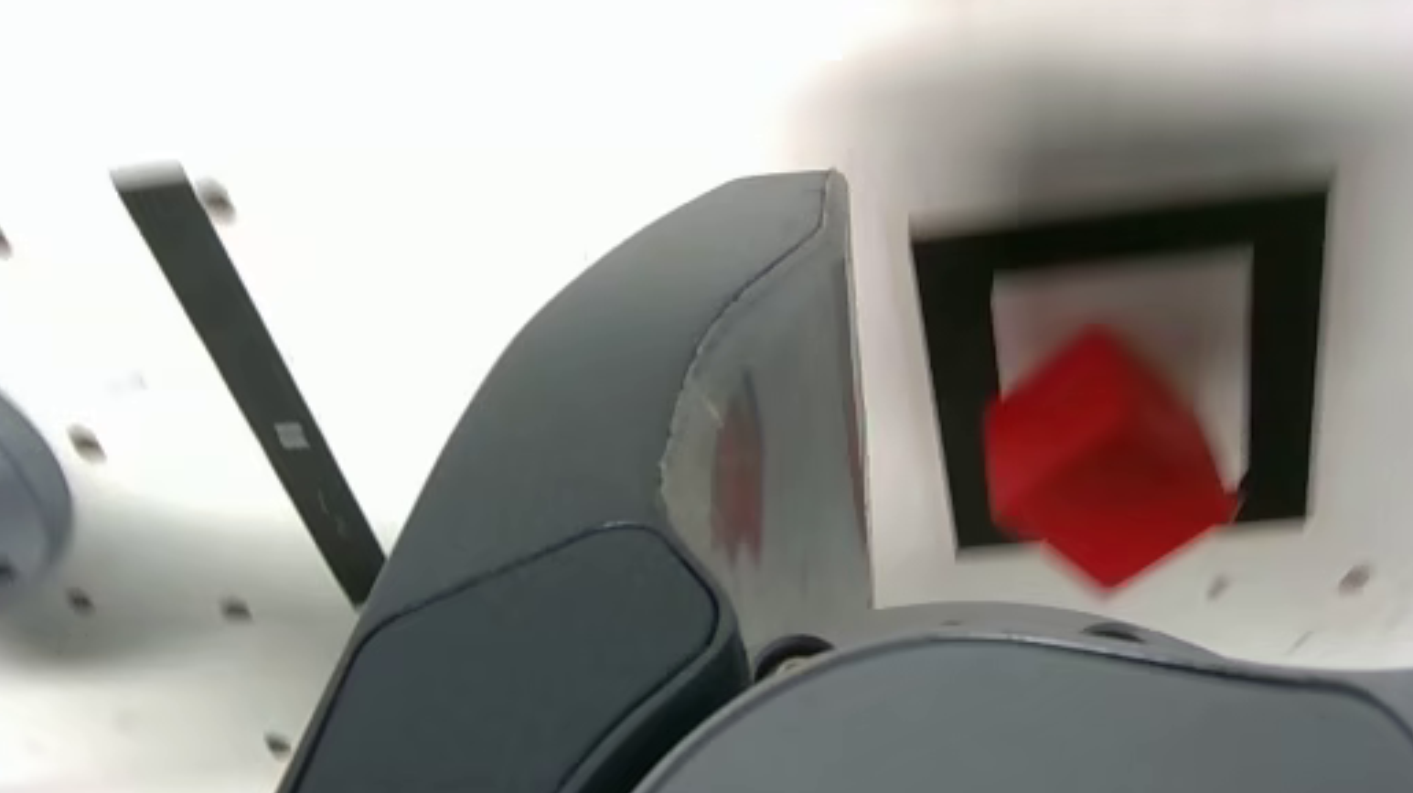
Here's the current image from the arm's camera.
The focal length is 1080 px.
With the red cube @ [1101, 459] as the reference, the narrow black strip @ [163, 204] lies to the left in the picture.
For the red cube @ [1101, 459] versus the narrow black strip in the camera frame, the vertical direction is down.
